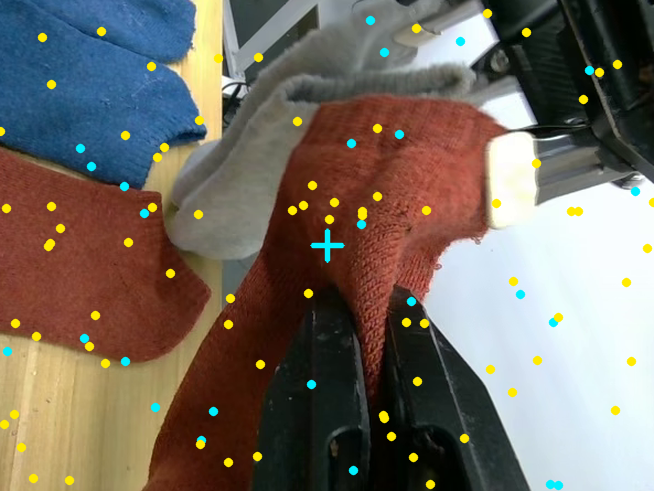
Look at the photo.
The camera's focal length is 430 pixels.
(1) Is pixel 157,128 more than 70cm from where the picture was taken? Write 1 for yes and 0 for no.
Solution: 0
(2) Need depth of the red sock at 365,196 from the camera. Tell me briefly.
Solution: The scene depth at the red sock at 365,196 is 8.2cm.
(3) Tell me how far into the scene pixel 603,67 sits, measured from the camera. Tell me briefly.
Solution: The camera is separated from pixel 603,67 by 10.2cm.
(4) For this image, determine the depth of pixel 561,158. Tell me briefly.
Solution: Pixel 561,158 sits 12.7cm from the camera.
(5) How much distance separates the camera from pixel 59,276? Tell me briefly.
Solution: The camera sees pixel 59,276 at a depth of 21.7cm.
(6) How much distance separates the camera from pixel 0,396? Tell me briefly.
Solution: The range from the camera to pixel 0,396 is 18.9cm.
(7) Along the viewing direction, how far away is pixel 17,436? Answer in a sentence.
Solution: The distance between the camera and pixel 17,436 comes out to 18.9cm.
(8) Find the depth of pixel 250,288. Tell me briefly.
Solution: In this image, the depth of pixel 250,288 is roughly 11.3cm.
